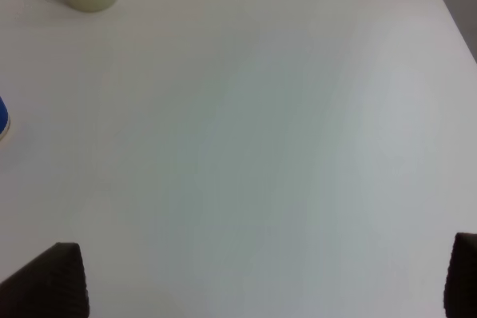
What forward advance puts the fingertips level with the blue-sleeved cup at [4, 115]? 28.8 cm
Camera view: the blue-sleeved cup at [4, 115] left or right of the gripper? Left
